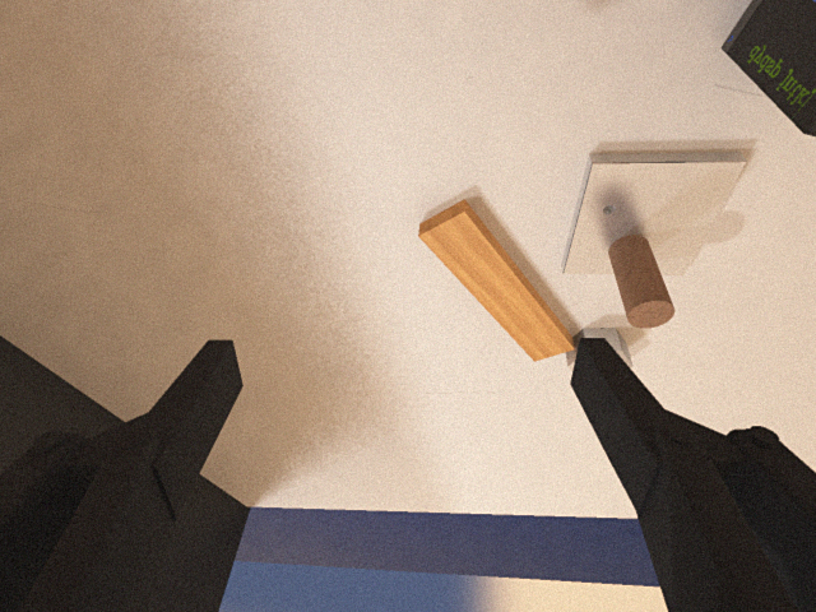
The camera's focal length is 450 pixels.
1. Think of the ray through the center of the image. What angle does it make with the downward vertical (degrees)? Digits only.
49
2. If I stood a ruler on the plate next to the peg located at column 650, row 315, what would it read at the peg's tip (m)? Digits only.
0.05
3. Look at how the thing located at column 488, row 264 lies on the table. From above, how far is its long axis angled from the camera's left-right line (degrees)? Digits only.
52
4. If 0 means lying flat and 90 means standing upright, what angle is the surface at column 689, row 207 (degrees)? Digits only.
0
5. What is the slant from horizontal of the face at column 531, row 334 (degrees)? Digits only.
0
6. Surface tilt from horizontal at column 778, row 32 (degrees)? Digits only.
90
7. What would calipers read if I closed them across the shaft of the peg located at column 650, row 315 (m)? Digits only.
0.02
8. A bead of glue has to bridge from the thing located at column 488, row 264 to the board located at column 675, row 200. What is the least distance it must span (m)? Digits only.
0.02
